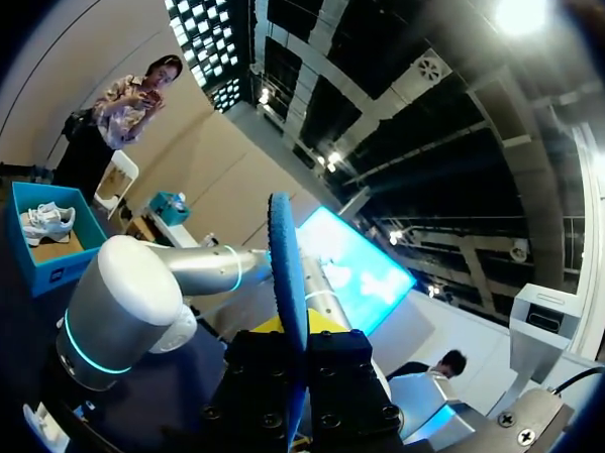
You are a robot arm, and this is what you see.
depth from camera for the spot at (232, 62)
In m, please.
Approximately 5.629 metres.
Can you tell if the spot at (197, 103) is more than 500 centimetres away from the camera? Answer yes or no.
No.
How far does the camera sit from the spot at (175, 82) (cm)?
Approximately 165.6 centimetres.
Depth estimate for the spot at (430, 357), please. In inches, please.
It's about 71.2 inches away.
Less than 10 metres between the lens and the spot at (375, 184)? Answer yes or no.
Yes.
